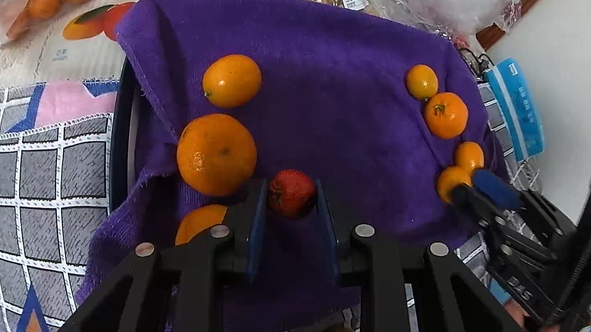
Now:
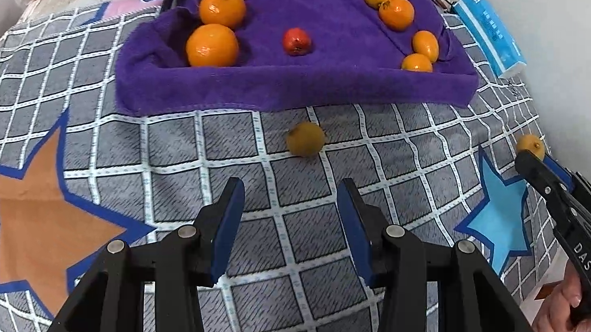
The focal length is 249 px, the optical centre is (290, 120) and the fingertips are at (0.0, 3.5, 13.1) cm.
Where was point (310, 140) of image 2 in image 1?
out of view
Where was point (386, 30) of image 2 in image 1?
[429, 138]
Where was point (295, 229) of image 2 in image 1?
out of view
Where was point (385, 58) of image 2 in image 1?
[427, 189]
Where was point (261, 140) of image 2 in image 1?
out of view
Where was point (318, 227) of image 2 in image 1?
out of view
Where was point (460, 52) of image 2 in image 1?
[500, 162]
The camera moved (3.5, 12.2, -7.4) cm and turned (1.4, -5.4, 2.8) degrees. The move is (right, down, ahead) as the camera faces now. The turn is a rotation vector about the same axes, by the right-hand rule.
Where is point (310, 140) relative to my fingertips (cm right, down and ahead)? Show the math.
Match in image 1: out of view, so can't triangulate
Depth by eye ≈ 16.2 cm
Right of the camera = (x - centre x) × depth / focal length = (310 - 290) × 16.2 / 249 = 1.3 cm
Down from the camera = (y - centre y) × depth / focal length = (140 - 120) × 16.2 / 249 = 1.3 cm
Offset = (right, down, depth) - fingertips = (1.3, 1.3, 16.2) - (0.0, 3.5, 13.1) = (1.3, -2.2, 3.1) cm
If I closed now, would that point be between the fingertips? no
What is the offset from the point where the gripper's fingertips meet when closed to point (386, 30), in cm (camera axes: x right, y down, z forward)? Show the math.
Match in image 1: (429, 138)
Lens distortion: too large to triangulate
Depth by eye ≈ 26.1 cm
Right of the camera ≈ 11.2 cm
Down from the camera ≈ -10.5 cm
Offset = (right, down, depth) - fingertips = (11.2, -10.5, 26.1) - (0.0, 3.5, 13.1) = (11.2, -14.0, 13.0) cm
If I closed now, would that point be between the fingertips? no
